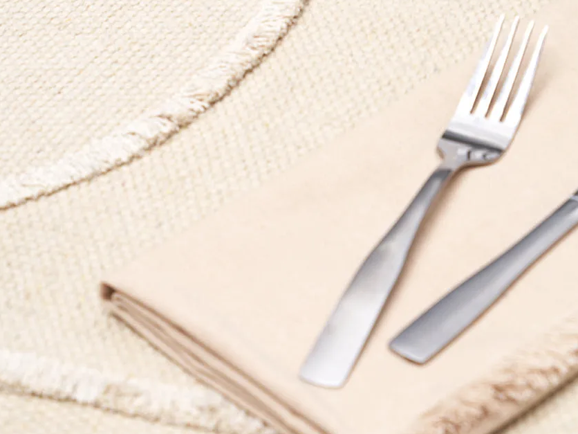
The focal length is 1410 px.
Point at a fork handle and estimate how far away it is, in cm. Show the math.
Position in the image: (369, 290)
Opposite edges: (314, 383), (447, 160)
Apparent size = sqrt((447 - 314)^2 + (383 - 160)^2) = 260 px
Physical size: about 9.7 cm
Distance = focal length * physical size / apparent size = 1410 * 9.7 / 260 = 52.6 cm
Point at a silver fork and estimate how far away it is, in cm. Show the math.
Position in the image: (456, 154)
Opposite edges: (314, 383), (546, 27)
Apparent size = sqrt((546 - 314)^2 + (383 - 27)^2) = 425 px
Physical size: about 16.6 cm
Distance = focal length * physical size / apparent size = 1410 * 16.6 / 425 = 55.1 cm
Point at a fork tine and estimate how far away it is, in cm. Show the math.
Position in the image: (479, 74)
Opposite edges: (461, 114), (504, 15)
Apparent size = sqrt((504 - 461)^2 + (114 - 15)^2) = 108 px
Physical size: about 4.6 cm
Distance = focal length * physical size / apparent size = 1410 * 4.6 / 108 = 60.1 cm
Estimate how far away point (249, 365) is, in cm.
51.9
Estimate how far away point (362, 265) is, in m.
0.543
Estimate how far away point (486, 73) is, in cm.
62.0
